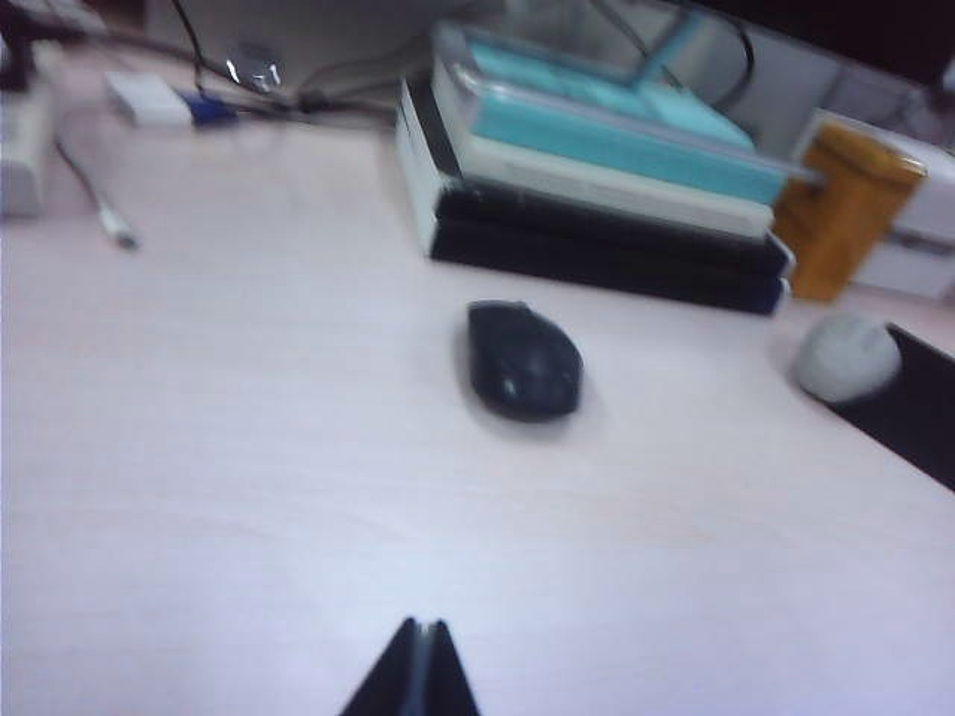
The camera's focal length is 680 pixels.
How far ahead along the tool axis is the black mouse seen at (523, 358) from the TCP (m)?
Along the gripper's pointing direction, the black mouse seen at (523, 358) lies ahead of the fingertips by 0.233 m.
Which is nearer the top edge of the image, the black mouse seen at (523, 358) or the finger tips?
The black mouse seen at (523, 358) is closer to the top edge than the finger tips.
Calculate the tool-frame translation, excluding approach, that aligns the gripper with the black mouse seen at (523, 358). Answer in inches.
To center the black mouse seen at (523, 358) on the tool axis, the gripper moves 0.9 in right and 3.3 in down.
